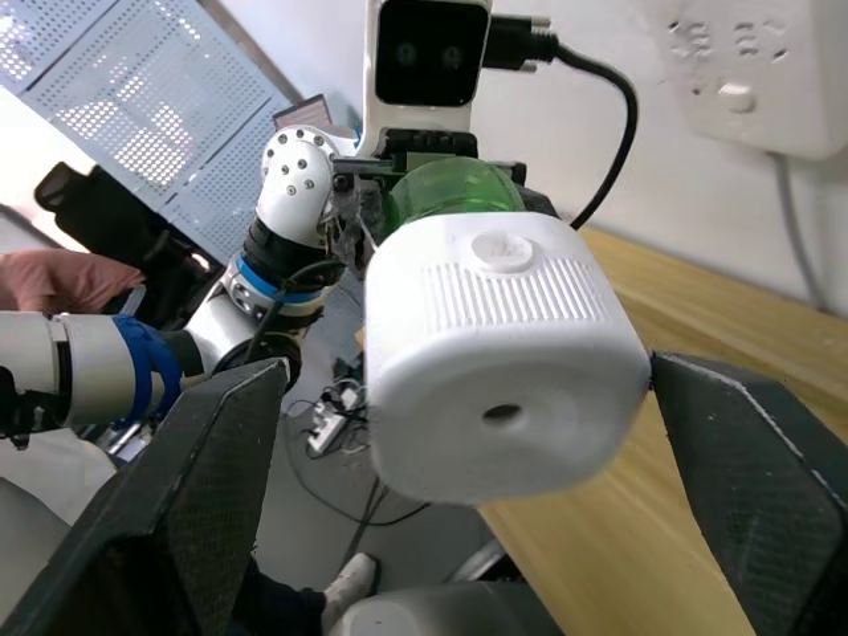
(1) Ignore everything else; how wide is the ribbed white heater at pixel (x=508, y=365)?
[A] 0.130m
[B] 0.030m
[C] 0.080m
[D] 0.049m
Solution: [D]
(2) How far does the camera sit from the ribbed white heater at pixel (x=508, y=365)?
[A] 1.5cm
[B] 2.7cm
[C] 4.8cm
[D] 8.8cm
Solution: [D]
